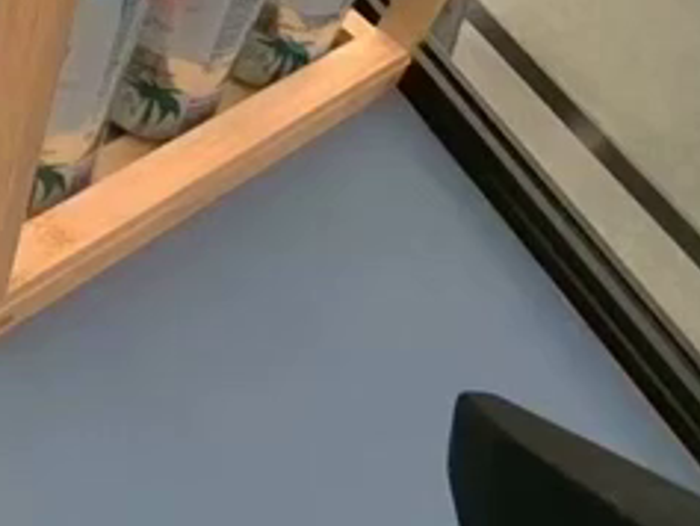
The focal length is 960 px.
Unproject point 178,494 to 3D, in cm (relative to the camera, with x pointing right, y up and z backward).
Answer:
(-5.7, -7.7, -31.2)

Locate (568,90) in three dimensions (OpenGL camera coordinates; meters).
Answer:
(0.454, 0.372, -2.225)

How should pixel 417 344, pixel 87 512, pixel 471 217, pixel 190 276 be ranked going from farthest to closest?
pixel 471 217
pixel 417 344
pixel 190 276
pixel 87 512

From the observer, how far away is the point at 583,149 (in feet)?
6.998

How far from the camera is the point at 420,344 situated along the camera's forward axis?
15.51 inches

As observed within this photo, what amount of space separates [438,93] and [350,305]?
0.429 feet

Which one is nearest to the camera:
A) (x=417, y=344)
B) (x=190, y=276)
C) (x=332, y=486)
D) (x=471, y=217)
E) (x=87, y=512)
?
(x=87, y=512)

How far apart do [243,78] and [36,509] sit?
215 millimetres

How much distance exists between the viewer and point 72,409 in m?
0.312

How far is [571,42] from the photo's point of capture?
2345mm

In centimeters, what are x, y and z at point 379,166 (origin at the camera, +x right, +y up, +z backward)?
(1.1, 4.3, -44.6)

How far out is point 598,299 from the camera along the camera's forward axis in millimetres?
437

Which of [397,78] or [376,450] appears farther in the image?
[397,78]

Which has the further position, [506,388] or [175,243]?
[506,388]

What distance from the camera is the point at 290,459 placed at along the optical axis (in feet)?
1.108

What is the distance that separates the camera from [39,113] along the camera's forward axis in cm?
23.0

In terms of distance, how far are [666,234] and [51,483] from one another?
191.3cm

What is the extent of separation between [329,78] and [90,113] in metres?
0.142

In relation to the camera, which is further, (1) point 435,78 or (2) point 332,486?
(1) point 435,78

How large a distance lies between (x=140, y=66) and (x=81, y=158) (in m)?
0.049

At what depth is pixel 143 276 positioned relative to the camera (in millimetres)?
357

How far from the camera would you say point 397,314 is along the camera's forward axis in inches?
15.64

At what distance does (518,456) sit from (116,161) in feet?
0.981
